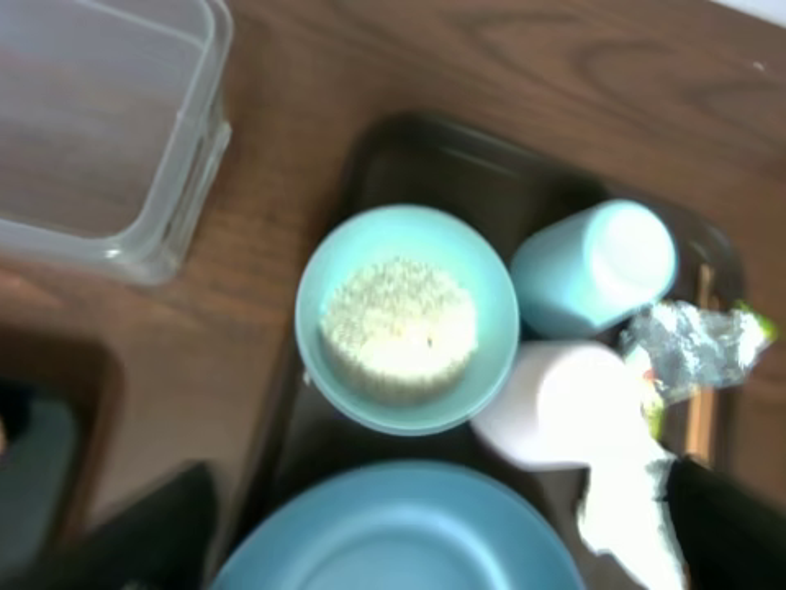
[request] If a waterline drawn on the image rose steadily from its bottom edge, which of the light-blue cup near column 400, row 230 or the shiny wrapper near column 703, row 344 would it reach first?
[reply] the shiny wrapper
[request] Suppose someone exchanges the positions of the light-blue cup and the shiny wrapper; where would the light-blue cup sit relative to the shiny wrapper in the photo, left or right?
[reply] right
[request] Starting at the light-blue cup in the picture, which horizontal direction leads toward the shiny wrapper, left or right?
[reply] right
